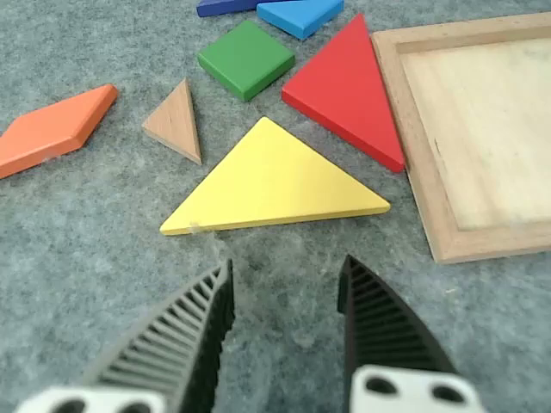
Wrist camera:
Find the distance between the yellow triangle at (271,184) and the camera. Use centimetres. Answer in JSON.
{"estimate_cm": 16.3}
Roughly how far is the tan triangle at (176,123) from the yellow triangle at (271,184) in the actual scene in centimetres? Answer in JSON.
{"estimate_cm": 5.5}
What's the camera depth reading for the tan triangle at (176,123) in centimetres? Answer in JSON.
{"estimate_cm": 17.9}
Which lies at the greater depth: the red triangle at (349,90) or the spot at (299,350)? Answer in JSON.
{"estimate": "red triangle at (349,90)"}
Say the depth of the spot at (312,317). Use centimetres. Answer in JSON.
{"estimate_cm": 14.7}
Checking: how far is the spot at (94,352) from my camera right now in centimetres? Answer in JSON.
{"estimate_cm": 14.6}
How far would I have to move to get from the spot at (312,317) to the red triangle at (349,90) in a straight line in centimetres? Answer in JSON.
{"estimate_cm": 10.1}
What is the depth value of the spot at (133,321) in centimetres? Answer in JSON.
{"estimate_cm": 15.0}
